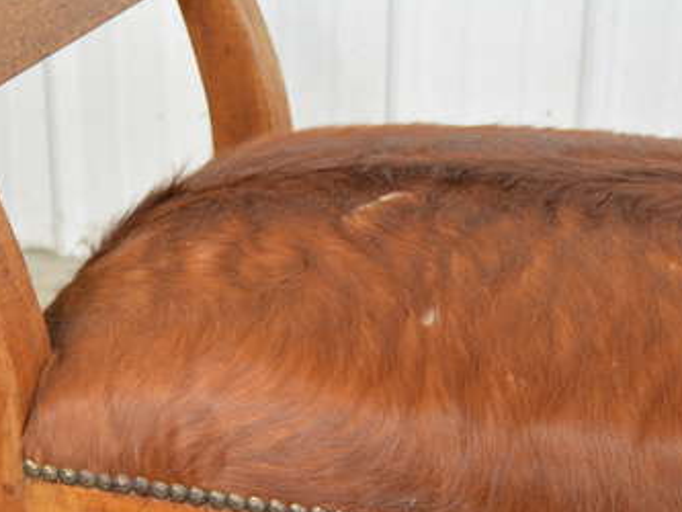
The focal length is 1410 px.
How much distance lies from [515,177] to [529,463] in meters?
0.26

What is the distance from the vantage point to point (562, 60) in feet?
6.69

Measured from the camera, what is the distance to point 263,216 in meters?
0.94

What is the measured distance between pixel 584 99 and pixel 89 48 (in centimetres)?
77

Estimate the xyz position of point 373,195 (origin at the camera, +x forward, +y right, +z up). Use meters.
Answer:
(0.95, 0.02, 0.04)

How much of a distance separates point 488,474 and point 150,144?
1562 millimetres

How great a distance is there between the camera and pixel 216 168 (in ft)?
3.39

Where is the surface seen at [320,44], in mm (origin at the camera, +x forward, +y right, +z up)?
(2123, -30, 315)

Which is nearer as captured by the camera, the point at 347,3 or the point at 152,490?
the point at 152,490

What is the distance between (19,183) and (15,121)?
0.10m

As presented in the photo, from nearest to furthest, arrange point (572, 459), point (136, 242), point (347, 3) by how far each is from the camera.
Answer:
point (572, 459)
point (136, 242)
point (347, 3)

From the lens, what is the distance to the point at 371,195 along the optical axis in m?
0.95

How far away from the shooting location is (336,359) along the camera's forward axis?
81 cm

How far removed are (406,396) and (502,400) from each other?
5cm

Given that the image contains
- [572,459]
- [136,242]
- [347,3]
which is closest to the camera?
[572,459]

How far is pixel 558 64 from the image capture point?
204 cm

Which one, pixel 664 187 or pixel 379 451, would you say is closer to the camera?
pixel 379 451

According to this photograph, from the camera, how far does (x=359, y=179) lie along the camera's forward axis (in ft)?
3.19

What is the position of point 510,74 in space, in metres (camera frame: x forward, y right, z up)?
(2.07, 0.25, 0.26)

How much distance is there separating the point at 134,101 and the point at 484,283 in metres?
1.46

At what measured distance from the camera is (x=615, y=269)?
2.82 ft

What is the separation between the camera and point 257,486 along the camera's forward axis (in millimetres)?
812
